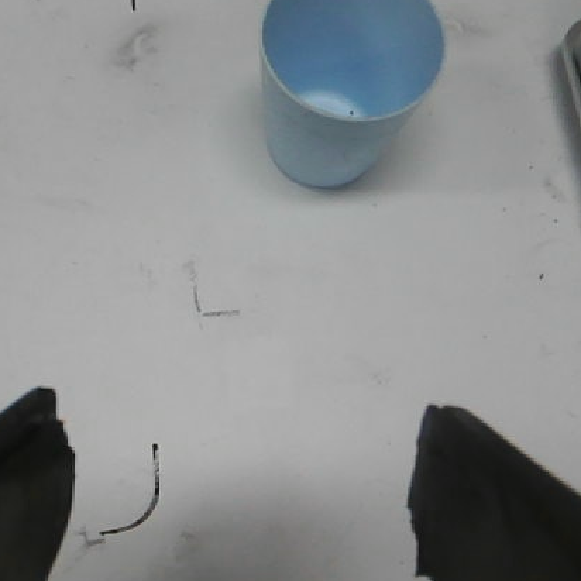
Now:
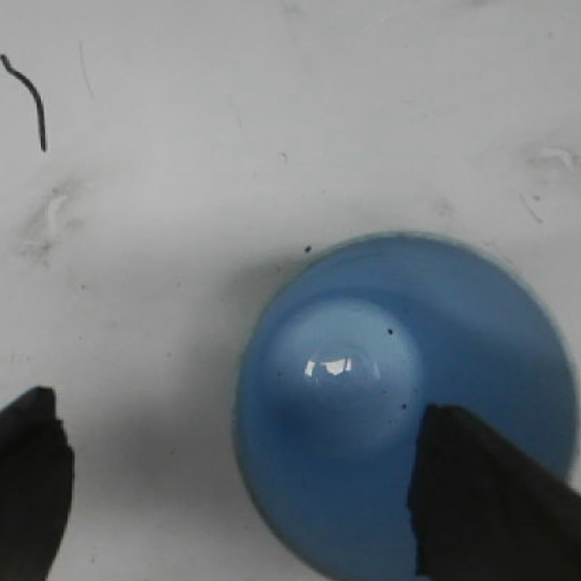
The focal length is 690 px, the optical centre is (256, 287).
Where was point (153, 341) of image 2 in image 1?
[200, 119]
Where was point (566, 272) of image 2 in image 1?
[462, 87]
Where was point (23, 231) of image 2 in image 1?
[120, 55]
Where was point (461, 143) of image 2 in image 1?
hidden
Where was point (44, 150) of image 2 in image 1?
[134, 12]
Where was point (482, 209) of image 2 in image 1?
hidden
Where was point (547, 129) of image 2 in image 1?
[446, 9]
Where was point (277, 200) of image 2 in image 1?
hidden
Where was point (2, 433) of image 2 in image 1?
on the gripper
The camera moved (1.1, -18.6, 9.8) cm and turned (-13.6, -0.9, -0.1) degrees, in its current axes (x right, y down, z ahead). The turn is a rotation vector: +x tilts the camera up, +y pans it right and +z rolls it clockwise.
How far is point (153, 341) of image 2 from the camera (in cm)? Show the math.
Same point in image 1: (200, 119)
Lens distortion: small
Corrected for the turn = (200, 119) rotated by (13.6, 0.9, 0.1) degrees = (207, -69)
Disparity in y = -69 - 341 = -410 px
Pixels from centre = -69 - 287 = -356 px
Depth = (focal length * move down - pixels from centre * move ahead) / disparity = (690 * (-18.6) - (-356) * 9.8) / (-410) = (-12834 - (-3488.8)) / (-410) = -9345.2 / (-410) = 22.8 cm
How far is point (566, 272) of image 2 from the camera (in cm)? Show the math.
Same point in image 1: (462, 87)
Lens distortion: small
Corrected for the turn = (462, 87) rotated by (13.6, 0.9, 0.1) degrees = (497, -109)
Disparity in y = -109 - 272 = -381 px
Pixels from centre = -109 - 287 = -396 px
Depth = (focal length * move down - pixels from centre * move ahead) / disparity = (690 * (-18.6) - (-396) * 9.8) / (-381) = (-12834 - (-3880.8)) / (-381) = -8953.2 / (-381) = 23.5 cm
